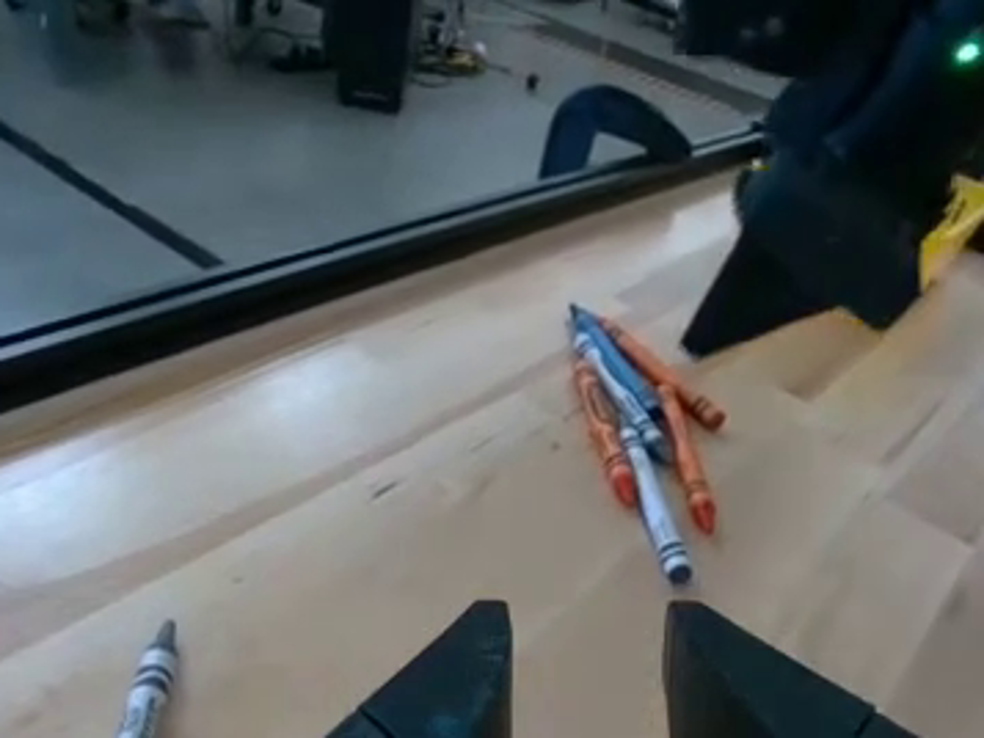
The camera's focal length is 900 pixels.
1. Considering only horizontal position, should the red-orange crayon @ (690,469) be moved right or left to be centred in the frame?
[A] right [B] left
B
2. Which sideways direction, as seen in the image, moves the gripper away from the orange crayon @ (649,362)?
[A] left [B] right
A
